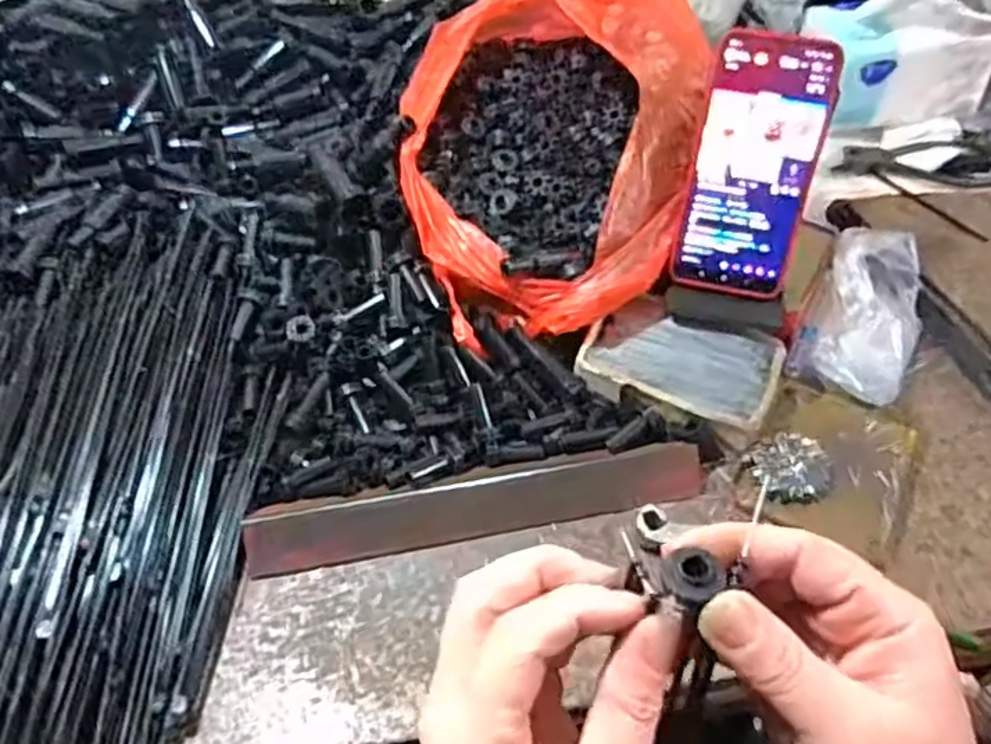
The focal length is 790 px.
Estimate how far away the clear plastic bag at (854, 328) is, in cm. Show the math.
Opposite edges: (907, 232), (854, 399)
True size across the line of sight ≈ 12.6 cm
Size in the image = √((907 - 854)² + (399 - 232)²) = 175 px
Distance = focal length · true size / size in the image = 790 · 12.6 / 175 = 56.9 cm
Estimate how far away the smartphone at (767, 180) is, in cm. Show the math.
Opposite edges: (788, 33), (730, 293)
True size across the line of sight ≈ 17.5 cm
Size in the image = √((788 - 730)² + (293 - 33)²) = 266 px
Distance = focal length · true size / size in the image = 790 · 17.5 / 266 = 52.0 cm
